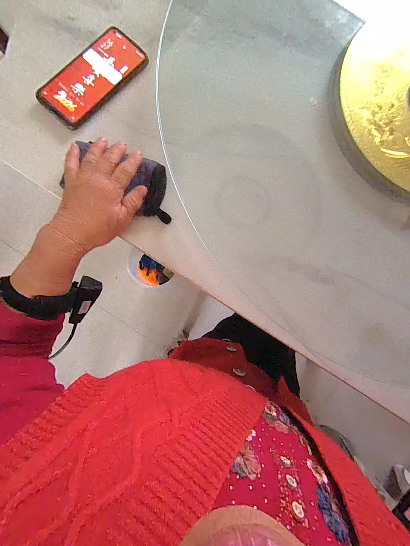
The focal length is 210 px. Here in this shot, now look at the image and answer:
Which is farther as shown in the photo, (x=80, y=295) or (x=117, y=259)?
(x=117, y=259)

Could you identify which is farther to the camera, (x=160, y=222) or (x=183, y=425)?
(x=160, y=222)

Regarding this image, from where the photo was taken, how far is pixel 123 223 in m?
0.280

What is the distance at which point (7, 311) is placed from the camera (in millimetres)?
254

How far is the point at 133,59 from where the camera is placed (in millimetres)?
316

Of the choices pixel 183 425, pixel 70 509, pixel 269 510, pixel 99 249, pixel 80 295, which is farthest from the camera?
pixel 99 249

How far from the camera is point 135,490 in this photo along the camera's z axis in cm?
14.9

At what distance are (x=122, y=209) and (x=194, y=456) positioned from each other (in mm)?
275

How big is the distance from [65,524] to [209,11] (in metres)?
0.588

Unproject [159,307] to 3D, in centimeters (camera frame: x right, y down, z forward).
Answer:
(-22.9, 17.6, 107.2)

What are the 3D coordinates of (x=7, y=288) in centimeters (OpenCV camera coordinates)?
(-23.5, 1.8, 25.1)

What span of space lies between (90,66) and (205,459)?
511mm

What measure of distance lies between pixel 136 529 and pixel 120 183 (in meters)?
0.316

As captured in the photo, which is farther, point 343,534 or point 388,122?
point 388,122

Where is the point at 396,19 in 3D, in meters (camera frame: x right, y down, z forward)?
(0.305, -0.405, 0.338)

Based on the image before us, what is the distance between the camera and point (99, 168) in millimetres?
271

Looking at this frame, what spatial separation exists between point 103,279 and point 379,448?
161.1cm

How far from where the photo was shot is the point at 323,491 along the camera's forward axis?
195 millimetres

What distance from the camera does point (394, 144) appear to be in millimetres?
314

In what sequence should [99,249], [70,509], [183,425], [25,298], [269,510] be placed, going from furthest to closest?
1. [99,249]
2. [25,298]
3. [183,425]
4. [269,510]
5. [70,509]

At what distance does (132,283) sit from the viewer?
105.8cm

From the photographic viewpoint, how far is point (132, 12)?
1.079 ft

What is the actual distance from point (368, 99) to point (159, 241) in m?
0.375
